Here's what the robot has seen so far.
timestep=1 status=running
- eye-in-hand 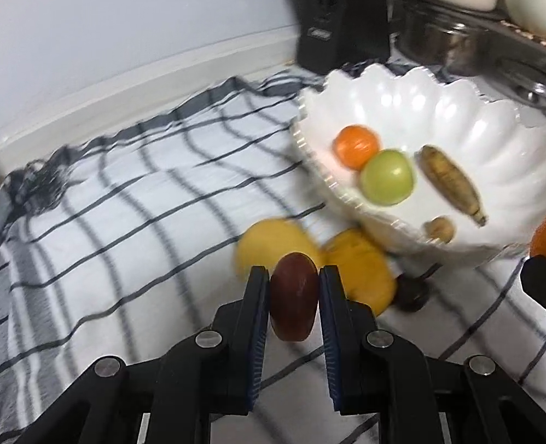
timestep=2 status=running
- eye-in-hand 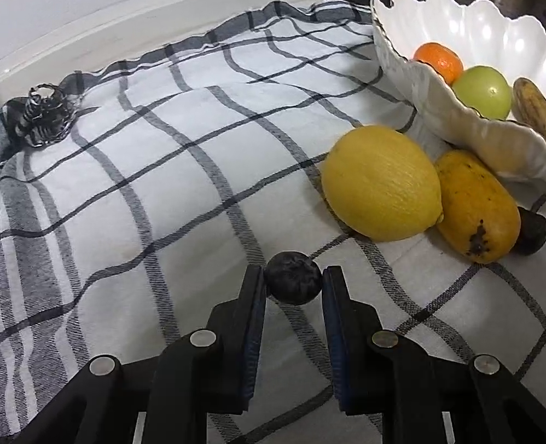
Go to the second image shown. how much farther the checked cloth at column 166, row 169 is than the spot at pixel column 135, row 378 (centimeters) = 15
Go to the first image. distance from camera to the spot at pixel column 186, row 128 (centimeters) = 37
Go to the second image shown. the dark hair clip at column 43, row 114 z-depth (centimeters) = 23
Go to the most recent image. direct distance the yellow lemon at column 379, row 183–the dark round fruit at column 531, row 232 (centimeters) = 10
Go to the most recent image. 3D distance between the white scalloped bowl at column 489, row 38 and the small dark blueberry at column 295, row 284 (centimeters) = 35
